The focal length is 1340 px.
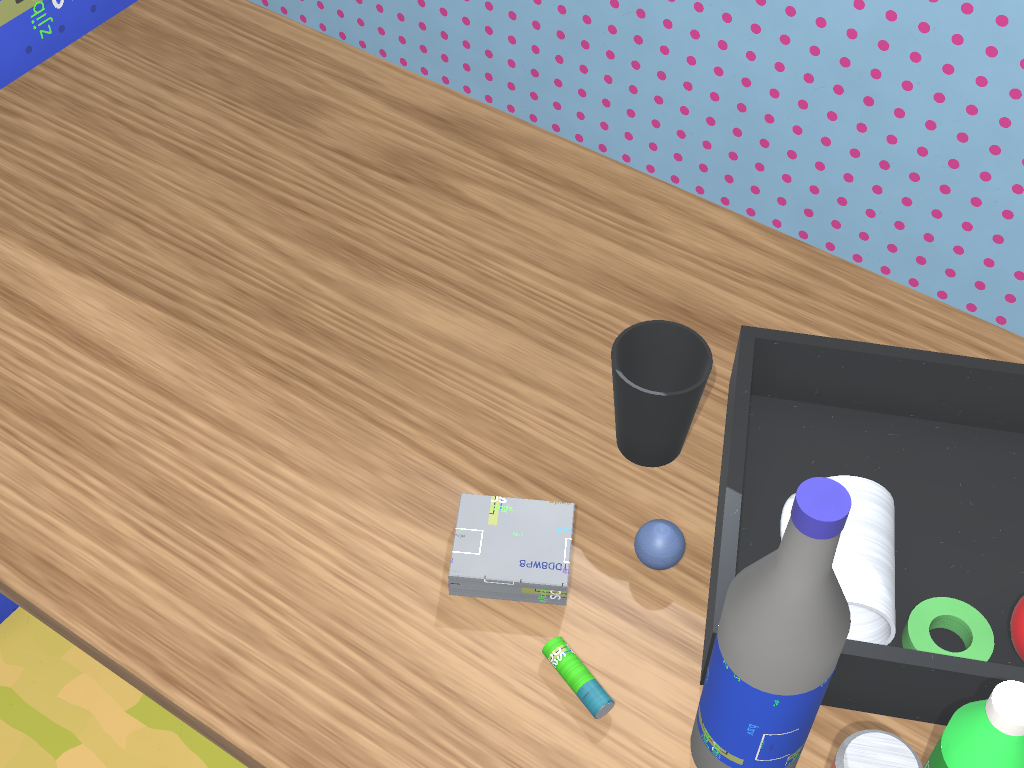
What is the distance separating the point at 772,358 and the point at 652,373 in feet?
0.34

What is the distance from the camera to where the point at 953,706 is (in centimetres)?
94.7

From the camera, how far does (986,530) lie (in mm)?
1079

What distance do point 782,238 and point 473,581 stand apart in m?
0.51

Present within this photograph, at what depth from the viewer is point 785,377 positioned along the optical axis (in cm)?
114.6

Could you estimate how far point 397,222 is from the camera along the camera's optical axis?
131.4 centimetres

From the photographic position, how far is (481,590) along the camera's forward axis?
3.363ft

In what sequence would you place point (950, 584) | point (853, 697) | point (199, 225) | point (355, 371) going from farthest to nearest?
point (199, 225)
point (355, 371)
point (950, 584)
point (853, 697)

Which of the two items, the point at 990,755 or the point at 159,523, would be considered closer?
the point at 990,755

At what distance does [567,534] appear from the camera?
1039 mm

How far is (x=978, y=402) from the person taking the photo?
1127mm

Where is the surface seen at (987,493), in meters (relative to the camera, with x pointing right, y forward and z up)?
(0.392, 1.103, -0.090)

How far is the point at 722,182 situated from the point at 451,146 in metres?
0.29

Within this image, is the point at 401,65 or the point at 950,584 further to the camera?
the point at 401,65

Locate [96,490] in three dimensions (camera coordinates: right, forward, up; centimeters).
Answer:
(-34.0, 109.6, -8.7)

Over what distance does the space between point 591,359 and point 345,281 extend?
0.25 m

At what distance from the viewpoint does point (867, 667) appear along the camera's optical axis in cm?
92.9
